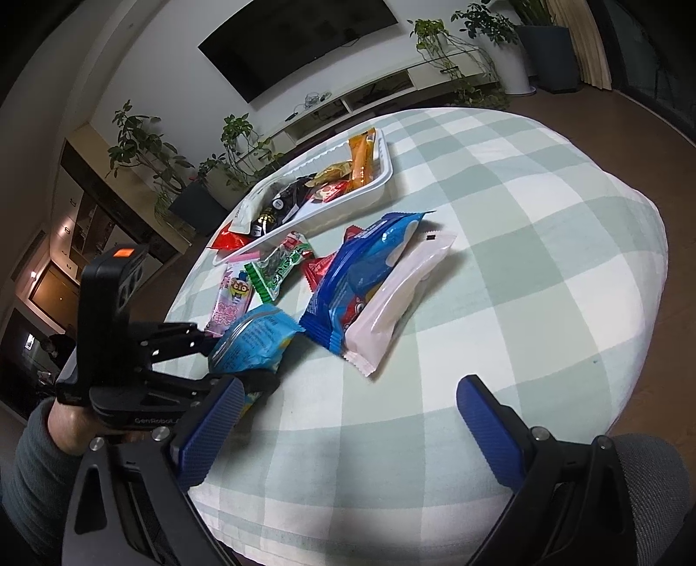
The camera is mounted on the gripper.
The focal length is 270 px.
1. Point [280, 431] vs point [543, 384], which is nearer the lens?
Point [543, 384].
2. Which is the more faraway one, point [220, 513] or point [374, 207]?
Point [374, 207].
3. From the camera, how far is point [481, 454] (cm)?
10.4 cm.
4. I want the one farther from the camera, point [286, 244] or point [233, 486].
Point [286, 244].
